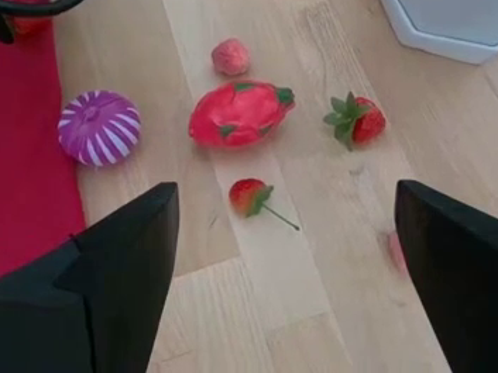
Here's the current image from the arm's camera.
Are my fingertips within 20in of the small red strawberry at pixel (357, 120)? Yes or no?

yes

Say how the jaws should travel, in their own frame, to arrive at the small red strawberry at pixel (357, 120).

2.8in right, 2.3in down, 8.3in forward

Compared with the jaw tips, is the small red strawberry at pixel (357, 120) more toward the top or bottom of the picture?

top

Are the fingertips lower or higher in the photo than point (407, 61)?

lower

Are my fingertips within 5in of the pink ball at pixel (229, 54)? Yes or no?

no

